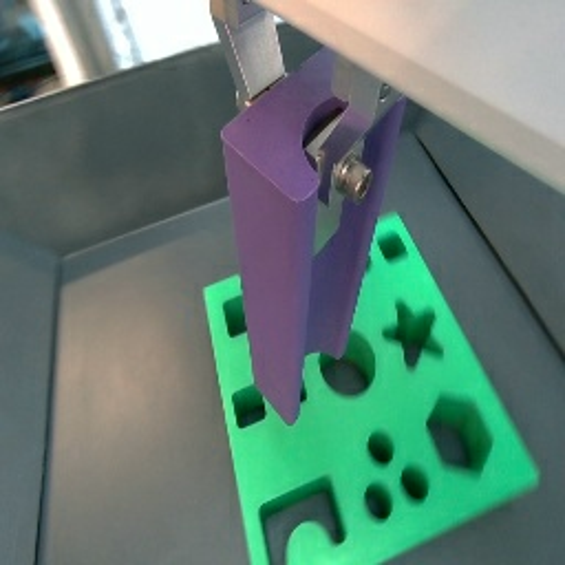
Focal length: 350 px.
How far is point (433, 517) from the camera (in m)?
0.260
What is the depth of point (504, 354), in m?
0.363
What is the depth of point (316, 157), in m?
0.110
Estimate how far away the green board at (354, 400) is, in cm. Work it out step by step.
Real span ≈ 22.5 cm
Opposite edges: (233, 448), (473, 354)
Apparent span = √((473 - 233)² + (448 - 354)²) = 258 px
Distance from the camera = focal length · real span / apparent span = 350 · 22.5 / 258 = 30.5 cm
